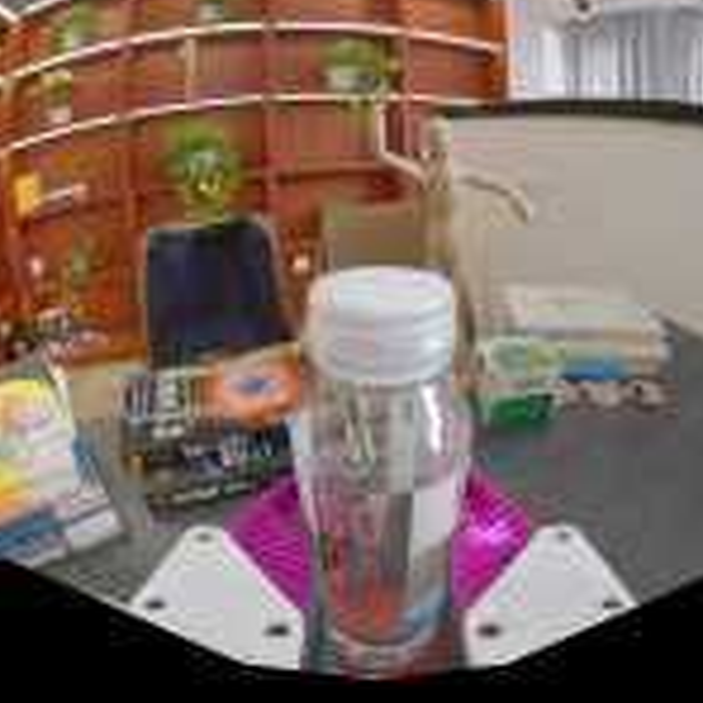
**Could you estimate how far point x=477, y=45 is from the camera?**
approximately 2007 millimeters

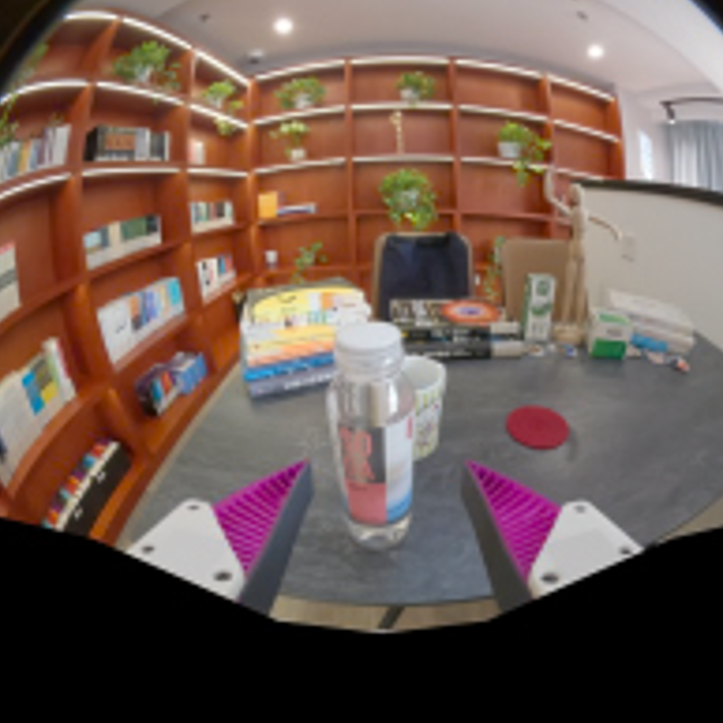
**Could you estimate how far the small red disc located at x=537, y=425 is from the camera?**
approximately 377 millimeters

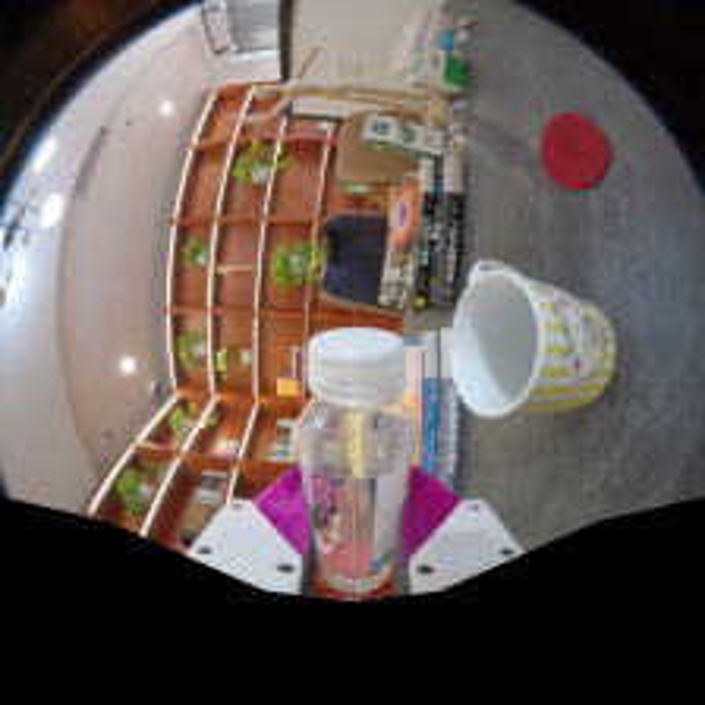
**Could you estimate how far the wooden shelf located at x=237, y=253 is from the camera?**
approximately 2167 millimeters

